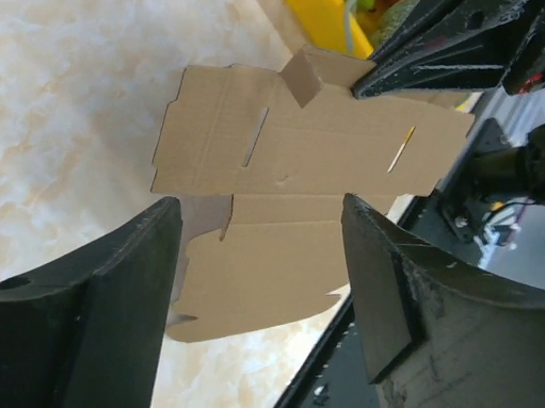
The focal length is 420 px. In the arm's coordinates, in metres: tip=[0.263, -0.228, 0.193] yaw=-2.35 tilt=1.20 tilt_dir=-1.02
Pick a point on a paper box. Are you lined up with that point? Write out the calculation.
Paper box: pixel (284, 142)
Spot straight below the gripper: (128, 234)
Offset right in the image ≈ 0.053 m
Offset up in the image ≈ 0.048 m
Image right, in the arm's axes = (cos(yaw), sin(yaw)) = (cos(-2.35), sin(-2.35)) = (-0.703, -0.711)
Image up, in the arm's axes = (-sin(yaw), cos(yaw)) = (0.711, -0.703)
Move = offset right × image right + offset up × image up = 0.053 × (-0.703, -0.711) + 0.048 × (0.711, -0.703) = (-0.003, -0.071) m
Goal = tip + move = (0.263, -0.228) + (-0.003, -0.071) = (0.260, -0.299) m
Distance to move = √((-0.003)² + (-0.071)²) = 0.071 m
Lined up (within 0.02 m)? 0.071 ≥ 0.02, so no
